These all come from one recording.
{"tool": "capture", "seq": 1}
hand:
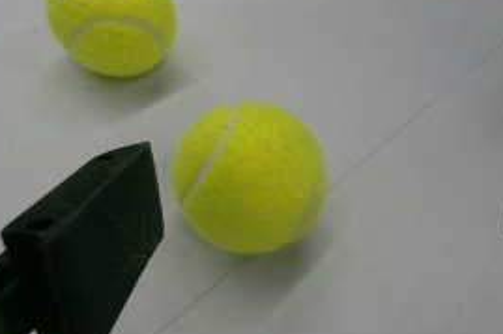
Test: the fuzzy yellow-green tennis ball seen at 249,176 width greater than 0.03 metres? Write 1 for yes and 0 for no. 1
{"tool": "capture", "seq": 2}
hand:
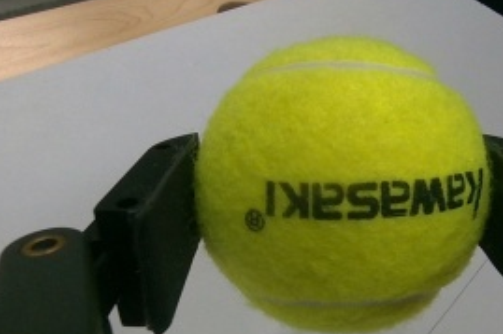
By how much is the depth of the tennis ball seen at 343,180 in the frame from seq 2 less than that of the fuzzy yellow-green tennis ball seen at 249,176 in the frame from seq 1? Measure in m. 0.088 metres
